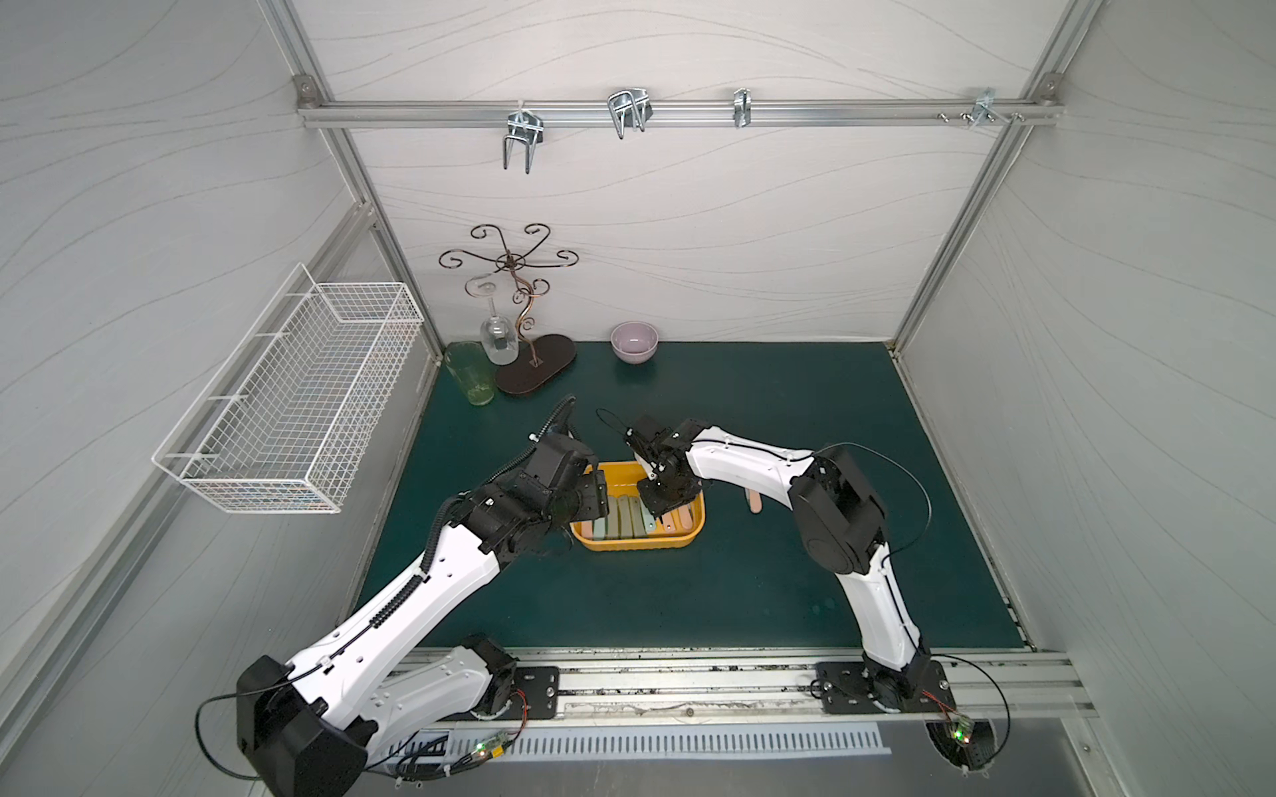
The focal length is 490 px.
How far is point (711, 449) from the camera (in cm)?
66.5
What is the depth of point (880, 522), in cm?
57.7
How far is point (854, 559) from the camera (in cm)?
54.4
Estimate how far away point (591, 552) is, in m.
0.89
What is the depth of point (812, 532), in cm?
55.0
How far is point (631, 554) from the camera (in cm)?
89.7
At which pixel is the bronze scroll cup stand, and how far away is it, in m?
(538, 365), 1.179 m
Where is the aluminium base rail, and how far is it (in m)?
(751, 685), 0.770 m
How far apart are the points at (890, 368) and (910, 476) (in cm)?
75.6
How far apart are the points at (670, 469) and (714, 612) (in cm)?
30.5
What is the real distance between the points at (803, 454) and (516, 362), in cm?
62.1
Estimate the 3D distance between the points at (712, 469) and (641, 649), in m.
0.38
